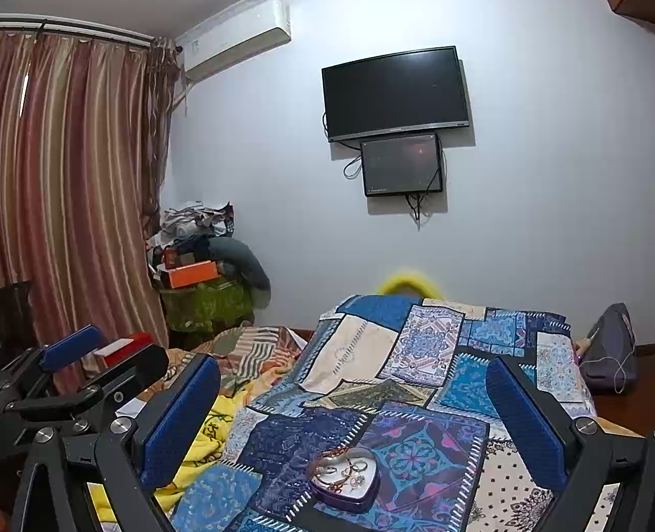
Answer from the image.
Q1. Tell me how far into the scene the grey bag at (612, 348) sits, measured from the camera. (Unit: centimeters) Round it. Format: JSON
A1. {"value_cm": 101}

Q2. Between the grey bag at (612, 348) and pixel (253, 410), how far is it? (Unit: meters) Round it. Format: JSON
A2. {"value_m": 1.55}

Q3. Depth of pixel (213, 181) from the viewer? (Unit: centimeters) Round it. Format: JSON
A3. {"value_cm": 207}

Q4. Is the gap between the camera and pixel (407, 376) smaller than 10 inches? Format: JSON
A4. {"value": false}

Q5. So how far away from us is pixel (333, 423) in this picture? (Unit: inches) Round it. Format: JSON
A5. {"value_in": 20}

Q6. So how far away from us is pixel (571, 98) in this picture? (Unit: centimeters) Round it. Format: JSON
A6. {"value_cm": 107}

